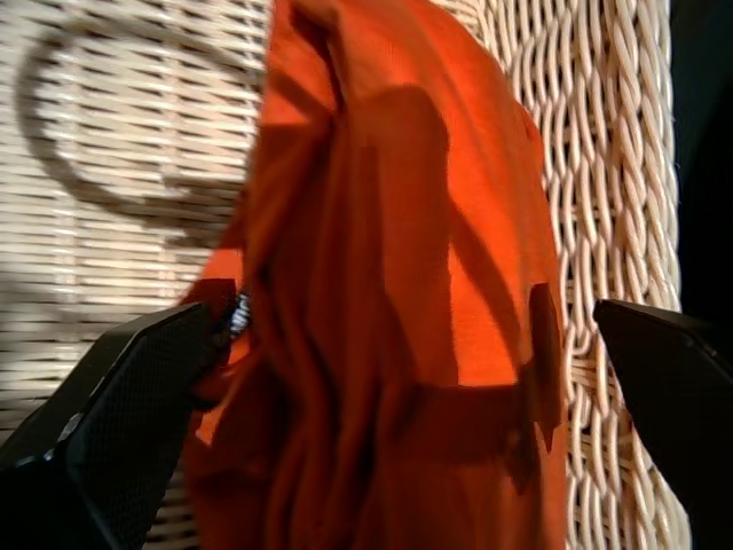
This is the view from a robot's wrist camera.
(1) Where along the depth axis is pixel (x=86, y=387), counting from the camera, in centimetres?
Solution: Approximately 6.5 cm.
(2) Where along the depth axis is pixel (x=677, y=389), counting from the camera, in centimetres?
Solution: Approximately 8.1 cm.
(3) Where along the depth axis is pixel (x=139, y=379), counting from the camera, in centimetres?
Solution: Approximately 7.4 cm.
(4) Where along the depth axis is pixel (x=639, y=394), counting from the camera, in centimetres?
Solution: Approximately 9.2 cm.
